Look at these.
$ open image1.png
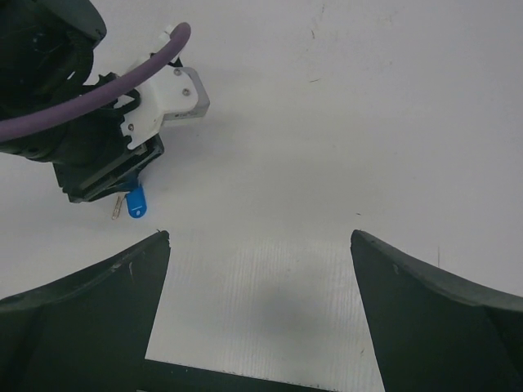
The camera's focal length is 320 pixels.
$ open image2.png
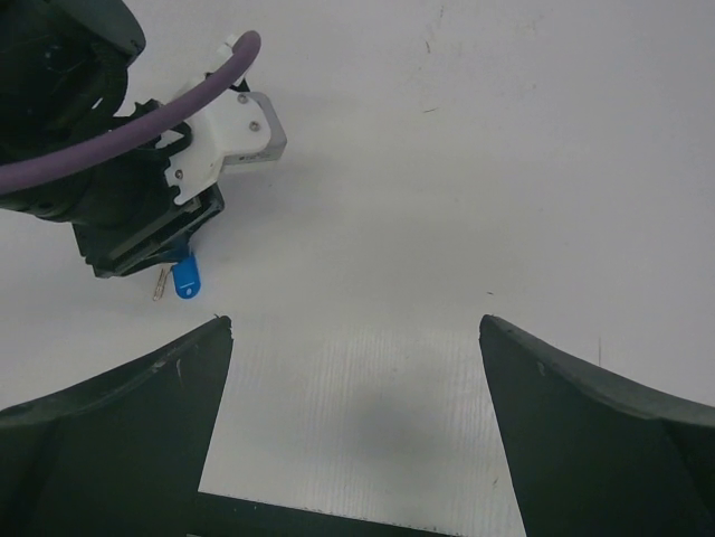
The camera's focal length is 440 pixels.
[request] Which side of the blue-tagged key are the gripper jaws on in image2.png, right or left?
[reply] right
